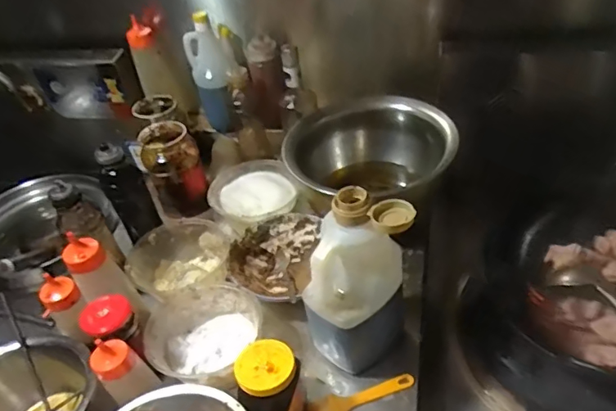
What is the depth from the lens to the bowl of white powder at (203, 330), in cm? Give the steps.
Edge pixels: (143, 331), (261, 331)
Actual size parallel to the image plane ≈ 17.3 cm
Size in pixels = 261 - 143 = 118 px
Focal length ≈ 510 px
Depth = focal length · actual size / size in pixels = 510 · 17.3 / 118 = 74.8 cm
